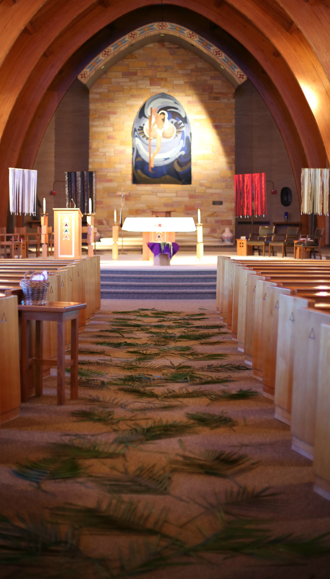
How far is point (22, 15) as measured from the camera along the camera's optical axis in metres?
9.59

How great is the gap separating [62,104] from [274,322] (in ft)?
43.4

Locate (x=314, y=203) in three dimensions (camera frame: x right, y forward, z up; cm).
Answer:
(296, 1080, 169)

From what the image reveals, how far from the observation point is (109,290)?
25.7 ft

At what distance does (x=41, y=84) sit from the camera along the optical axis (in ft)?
40.8

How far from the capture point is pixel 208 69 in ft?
48.5

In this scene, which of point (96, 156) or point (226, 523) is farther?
point (96, 156)

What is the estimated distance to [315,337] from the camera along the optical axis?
2232 millimetres

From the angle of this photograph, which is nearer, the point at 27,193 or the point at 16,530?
the point at 16,530

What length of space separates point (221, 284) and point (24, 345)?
341cm

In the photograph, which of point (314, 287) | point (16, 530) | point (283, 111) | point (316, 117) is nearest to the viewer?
point (16, 530)

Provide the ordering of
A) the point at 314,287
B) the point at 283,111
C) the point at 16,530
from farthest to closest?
the point at 283,111
the point at 314,287
the point at 16,530

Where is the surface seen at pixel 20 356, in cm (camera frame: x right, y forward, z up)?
(-84, 318, -39)

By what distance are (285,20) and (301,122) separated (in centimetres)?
216

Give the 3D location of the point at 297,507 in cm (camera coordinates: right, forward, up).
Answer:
(46, 192, -77)

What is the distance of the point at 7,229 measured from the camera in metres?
13.0

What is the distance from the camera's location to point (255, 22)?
36.1 feet

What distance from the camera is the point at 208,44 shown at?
46.4 ft

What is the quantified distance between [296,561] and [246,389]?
1.76 meters

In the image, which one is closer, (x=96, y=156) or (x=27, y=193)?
(x=27, y=193)

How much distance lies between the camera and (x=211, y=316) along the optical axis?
6.24 meters

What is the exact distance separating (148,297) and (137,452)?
5.36 m

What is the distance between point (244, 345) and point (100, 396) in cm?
132
